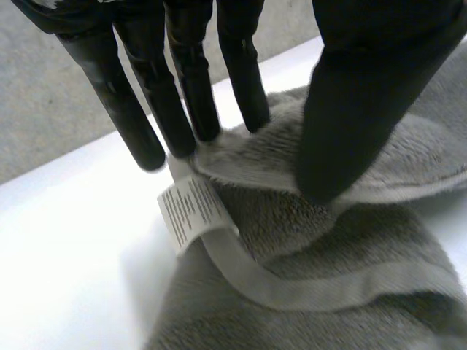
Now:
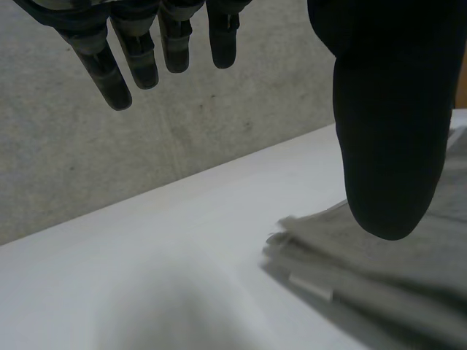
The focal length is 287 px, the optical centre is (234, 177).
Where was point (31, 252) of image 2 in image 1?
[29, 189]
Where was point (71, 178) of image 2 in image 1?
[52, 112]
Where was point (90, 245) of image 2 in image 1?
[86, 176]
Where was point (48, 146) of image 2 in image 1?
[18, 79]
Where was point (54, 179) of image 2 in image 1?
[34, 115]
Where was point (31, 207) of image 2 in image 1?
[17, 146]
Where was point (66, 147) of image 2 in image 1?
[38, 78]
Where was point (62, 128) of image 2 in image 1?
[29, 56]
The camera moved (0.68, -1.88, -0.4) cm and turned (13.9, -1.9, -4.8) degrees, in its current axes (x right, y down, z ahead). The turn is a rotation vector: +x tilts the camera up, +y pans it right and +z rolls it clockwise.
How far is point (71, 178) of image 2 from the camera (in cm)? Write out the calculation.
Same point in image 1: (52, 112)
Lens distortion: small
With the camera's turn undone = (52, 112) rotated by (-13.9, 1.9, 4.8) degrees = (73, 169)
Shift in y = 169 - 178 = -9 px, too small to triangulate
Depth ≈ 58.0 cm
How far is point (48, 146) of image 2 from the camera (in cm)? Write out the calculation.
Same point in image 1: (18, 79)
Lens distortion: small
With the camera's turn undone = (18, 79) rotated by (-13.9, 1.9, 4.8) degrees = (49, 138)
Shift in y = 138 - 146 = -8 px, too small to triangulate
Depth ≈ 55.3 cm
